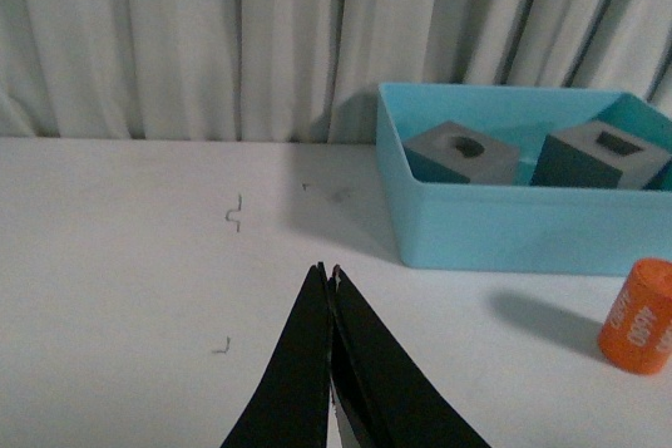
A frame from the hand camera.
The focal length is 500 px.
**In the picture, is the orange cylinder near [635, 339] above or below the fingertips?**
below

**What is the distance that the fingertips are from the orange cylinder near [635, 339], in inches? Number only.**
15.7

